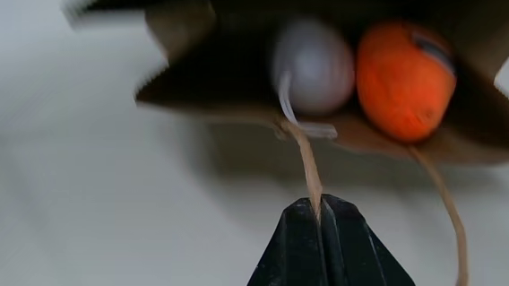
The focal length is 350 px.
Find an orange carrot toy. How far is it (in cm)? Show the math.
Pixel: (405, 67)
Edges: (380, 128), (423, 28)
Size in the image = √((423 - 380)² + (128 - 28)²) = 109 px
Real size ≈ 5.7 cm
Distance from the camera = focal length · real size / size in the image = 350 · 5.7 / 109 = 18.3 cm
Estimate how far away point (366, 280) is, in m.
0.06
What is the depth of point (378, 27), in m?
0.20
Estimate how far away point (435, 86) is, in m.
0.17
